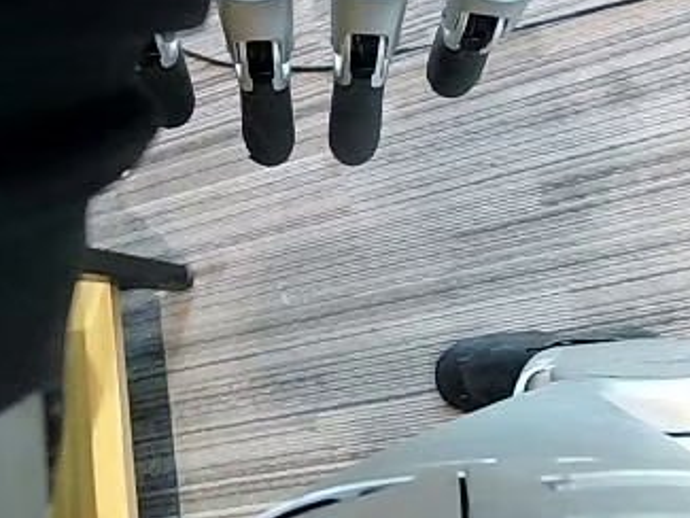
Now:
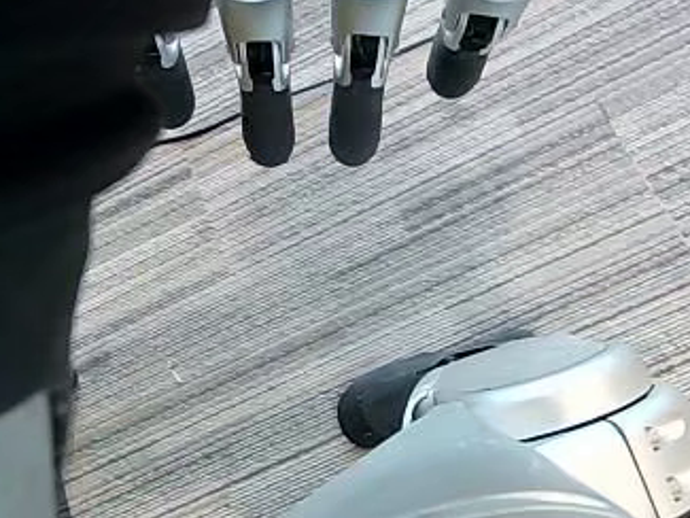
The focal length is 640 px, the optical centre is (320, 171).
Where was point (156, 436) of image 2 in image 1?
[256, 349]
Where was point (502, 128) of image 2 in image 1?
[673, 115]
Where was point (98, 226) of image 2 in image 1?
[229, 141]
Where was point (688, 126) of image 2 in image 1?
out of view
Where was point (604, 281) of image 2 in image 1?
out of view
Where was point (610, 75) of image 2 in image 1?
out of view
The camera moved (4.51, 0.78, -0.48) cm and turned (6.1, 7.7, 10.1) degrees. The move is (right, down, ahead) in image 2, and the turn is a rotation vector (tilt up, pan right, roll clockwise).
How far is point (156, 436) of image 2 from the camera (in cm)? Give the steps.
In image 1: (256, 349)
Lens distortion: small
With the camera's turn undone = (256, 349) rotated by (-6.1, -7.7, -10.1) degrees = (204, 446)
Disparity in x = 204 − 156 = 48 px
Pixels from centre = 204 − 320 = -116 px
Depth = (focal length × move right − pixels from centre × move ahead) ÷ disparity = (640 × 4.51 − (-116) × (-0.48)) ÷ 48 = (2886.4 − 55.68) ÷ 48 = 2830.72 ÷ 48 = 59.0 cm
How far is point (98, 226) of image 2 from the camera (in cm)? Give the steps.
In image 1: (229, 141)
Lens distortion: small
With the camera's turn undone = (229, 141) rotated by (-6.1, -7.7, -10.1) degrees = (141, 234)
Disparity in x = 141 − 98 = 43 px
Pixels from centre = 141 − 320 = -179 px
Depth = (focal length × move right − pixels from centre × move ahead) ÷ disparity = (640 × 4.51 − (-179) × (-0.48)) ÷ 43 = (2886.4 − 85.92) ÷ 43 = 2800.48 ÷ 43 = 65.1 cm
